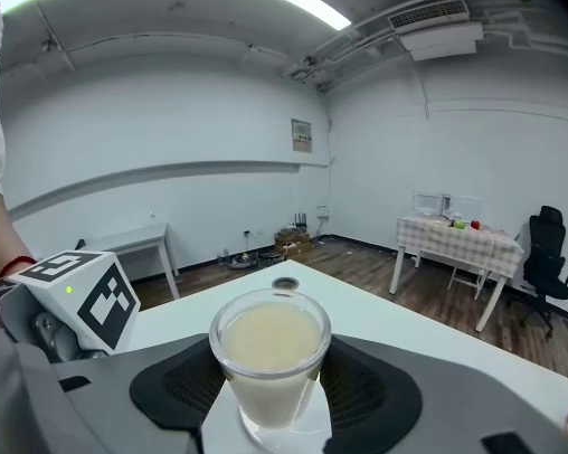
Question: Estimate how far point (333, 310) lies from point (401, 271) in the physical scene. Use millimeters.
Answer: around 2055 millimeters

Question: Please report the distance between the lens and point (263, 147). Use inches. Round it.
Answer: around 89 inches

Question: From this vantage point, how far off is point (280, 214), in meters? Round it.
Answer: around 2.63 meters

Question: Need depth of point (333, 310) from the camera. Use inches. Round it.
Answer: around 11 inches

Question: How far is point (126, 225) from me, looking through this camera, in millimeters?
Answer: around 1486 millimeters

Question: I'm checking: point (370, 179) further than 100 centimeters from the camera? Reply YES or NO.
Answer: YES

